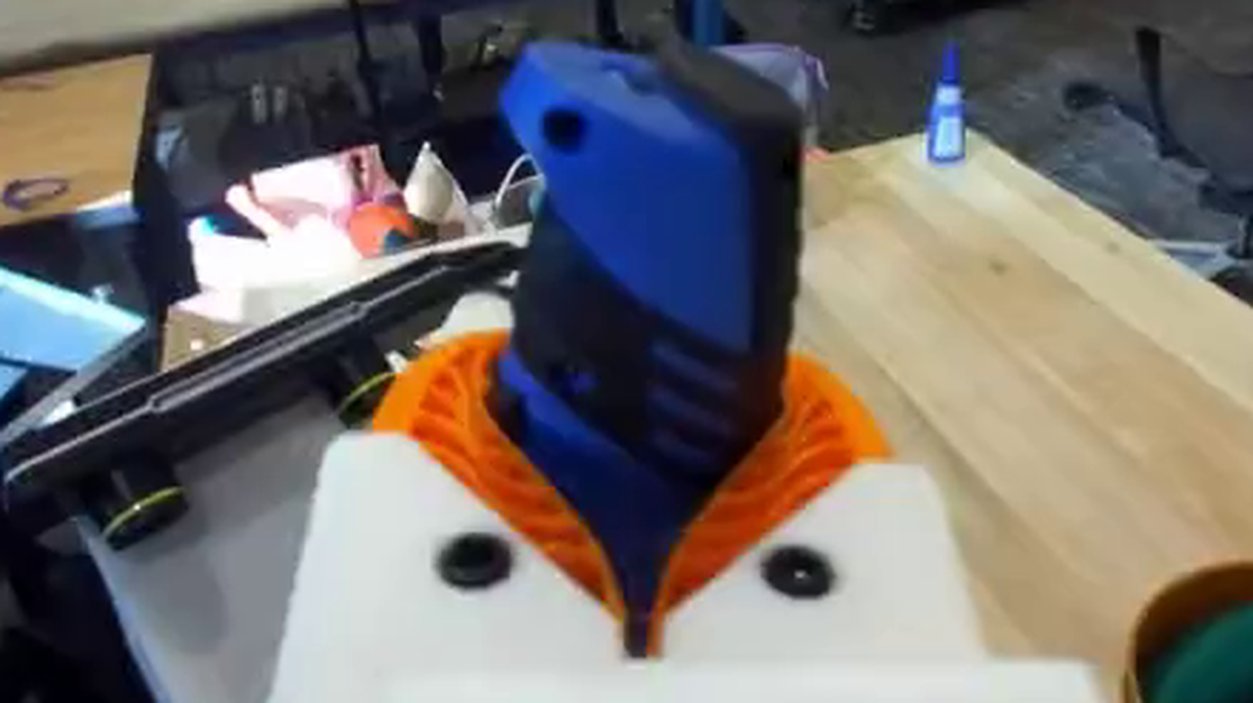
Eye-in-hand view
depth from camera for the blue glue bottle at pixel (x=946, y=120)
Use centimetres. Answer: That's 95.7 cm.
